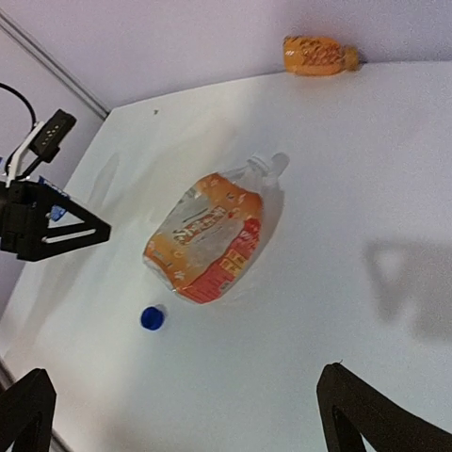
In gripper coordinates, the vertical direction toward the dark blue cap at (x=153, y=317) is down.
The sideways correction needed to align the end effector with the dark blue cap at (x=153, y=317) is 3.8 cm to the left.
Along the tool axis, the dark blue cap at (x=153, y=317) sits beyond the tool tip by 25.9 cm.
